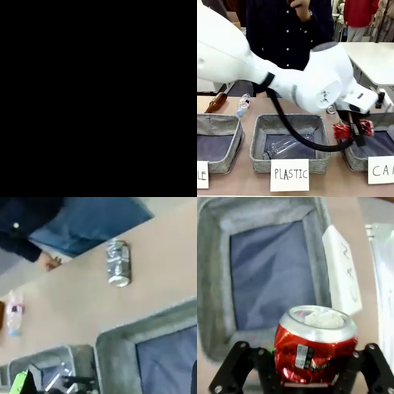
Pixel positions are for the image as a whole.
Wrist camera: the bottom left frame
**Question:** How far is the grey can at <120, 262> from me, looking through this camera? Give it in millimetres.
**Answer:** About 713 mm

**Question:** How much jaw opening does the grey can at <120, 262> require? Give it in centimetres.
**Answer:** About 6.1 cm

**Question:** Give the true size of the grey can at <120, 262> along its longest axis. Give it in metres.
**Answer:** About 0.121 m

